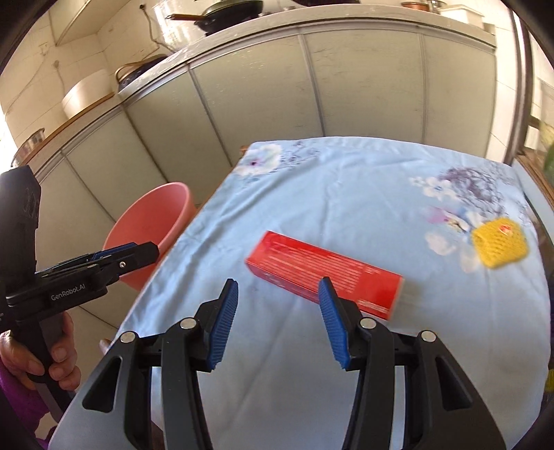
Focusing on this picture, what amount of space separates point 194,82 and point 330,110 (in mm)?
496

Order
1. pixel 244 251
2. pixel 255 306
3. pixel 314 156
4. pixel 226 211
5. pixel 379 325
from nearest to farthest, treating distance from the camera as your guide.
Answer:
pixel 379 325 < pixel 255 306 < pixel 244 251 < pixel 226 211 < pixel 314 156

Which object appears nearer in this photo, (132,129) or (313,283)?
(313,283)

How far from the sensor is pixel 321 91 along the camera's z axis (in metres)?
0.58

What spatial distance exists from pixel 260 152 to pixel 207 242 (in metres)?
0.20

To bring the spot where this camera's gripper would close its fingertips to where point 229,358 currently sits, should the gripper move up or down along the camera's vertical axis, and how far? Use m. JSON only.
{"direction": "down", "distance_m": 0.079}

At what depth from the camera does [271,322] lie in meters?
0.18

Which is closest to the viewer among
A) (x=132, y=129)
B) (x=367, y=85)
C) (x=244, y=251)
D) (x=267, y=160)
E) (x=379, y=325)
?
(x=379, y=325)

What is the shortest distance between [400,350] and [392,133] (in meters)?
0.80

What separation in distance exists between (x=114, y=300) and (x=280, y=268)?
0.79m

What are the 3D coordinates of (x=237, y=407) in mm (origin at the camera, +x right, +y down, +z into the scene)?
(-34, 148, 126)

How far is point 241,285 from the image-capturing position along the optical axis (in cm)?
21.0

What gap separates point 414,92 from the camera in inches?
19.83

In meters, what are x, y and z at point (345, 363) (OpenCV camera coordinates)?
(0.025, 0.050, 0.064)

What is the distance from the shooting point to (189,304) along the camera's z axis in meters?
0.21

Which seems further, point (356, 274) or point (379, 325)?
point (356, 274)

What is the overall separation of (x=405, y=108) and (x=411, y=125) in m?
0.07

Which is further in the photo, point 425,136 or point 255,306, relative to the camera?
point 425,136

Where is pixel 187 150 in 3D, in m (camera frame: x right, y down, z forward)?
(-0.393, -0.337, 0.820)

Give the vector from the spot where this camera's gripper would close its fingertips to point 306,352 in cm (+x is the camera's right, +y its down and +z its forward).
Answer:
(2.2, 6.4, 2.2)

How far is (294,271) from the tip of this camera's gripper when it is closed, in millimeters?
51

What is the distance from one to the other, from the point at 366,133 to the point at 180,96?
0.71 metres

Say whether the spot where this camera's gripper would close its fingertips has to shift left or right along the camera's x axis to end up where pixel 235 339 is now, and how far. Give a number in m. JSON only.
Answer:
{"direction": "left", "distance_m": 0.039}

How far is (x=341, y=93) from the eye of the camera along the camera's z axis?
57.7 cm

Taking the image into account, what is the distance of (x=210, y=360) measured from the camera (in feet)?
0.21

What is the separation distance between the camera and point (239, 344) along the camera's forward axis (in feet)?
0.55

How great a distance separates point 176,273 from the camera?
23.9cm
